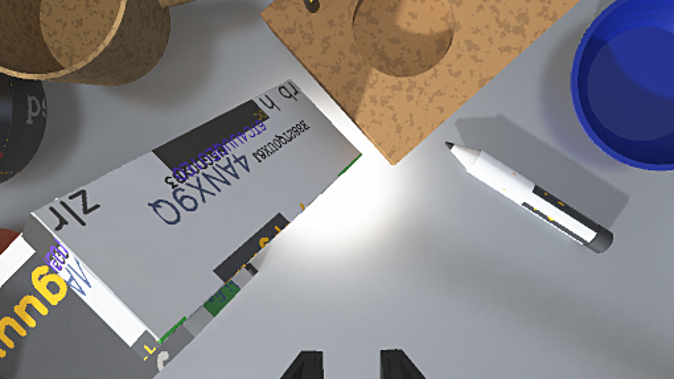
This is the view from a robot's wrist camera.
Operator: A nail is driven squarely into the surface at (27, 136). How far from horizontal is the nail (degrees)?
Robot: 0 degrees
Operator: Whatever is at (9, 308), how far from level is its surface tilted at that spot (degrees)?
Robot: 0 degrees
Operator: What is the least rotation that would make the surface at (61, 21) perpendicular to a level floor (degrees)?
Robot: 90 degrees
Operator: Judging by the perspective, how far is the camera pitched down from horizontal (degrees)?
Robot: 86 degrees
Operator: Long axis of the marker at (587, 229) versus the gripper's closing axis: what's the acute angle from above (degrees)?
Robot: 33 degrees
